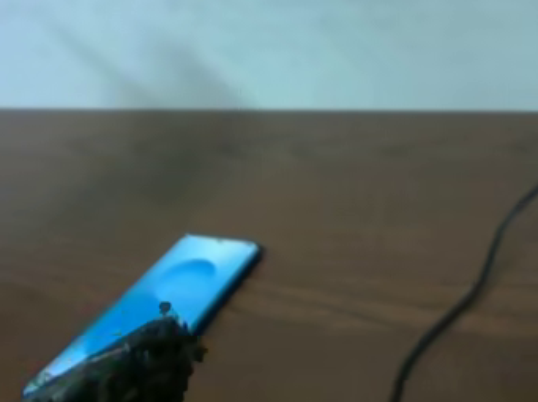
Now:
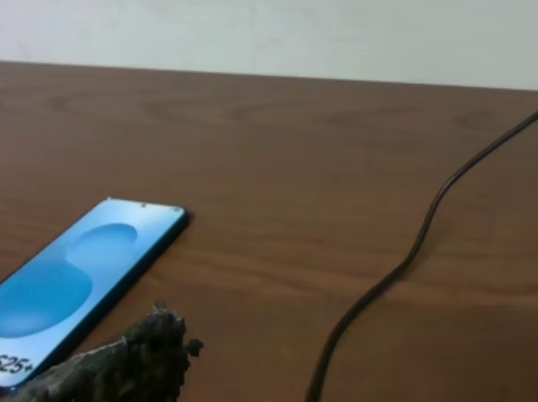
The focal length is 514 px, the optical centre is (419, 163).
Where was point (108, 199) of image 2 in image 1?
[186, 236]
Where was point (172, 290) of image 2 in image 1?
[249, 323]
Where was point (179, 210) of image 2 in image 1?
[251, 245]
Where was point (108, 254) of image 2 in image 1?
[189, 289]
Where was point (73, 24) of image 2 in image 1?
[152, 73]
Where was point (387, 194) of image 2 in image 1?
[449, 224]
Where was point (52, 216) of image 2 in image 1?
[140, 254]
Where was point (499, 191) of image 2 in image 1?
out of view
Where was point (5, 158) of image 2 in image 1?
[97, 200]
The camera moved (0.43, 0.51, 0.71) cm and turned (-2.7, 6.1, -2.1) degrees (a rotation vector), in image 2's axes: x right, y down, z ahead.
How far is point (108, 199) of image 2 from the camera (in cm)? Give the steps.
In image 1: (186, 236)
Lens distortion: small
Without the rotation = (186, 236) rotated by (2.7, -6.1, 2.1) degrees = (116, 205)
Disparity in x = 116 - 108 = 8 px, too small to triangulate
Depth ≈ 38.8 cm
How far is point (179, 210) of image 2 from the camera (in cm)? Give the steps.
In image 1: (251, 245)
Lens distortion: small
Without the rotation = (251, 245) rotated by (2.7, -6.1, 2.1) degrees = (187, 216)
Disparity in x = 187 - 179 = 8 px, too small to triangulate
Depth ≈ 37.5 cm
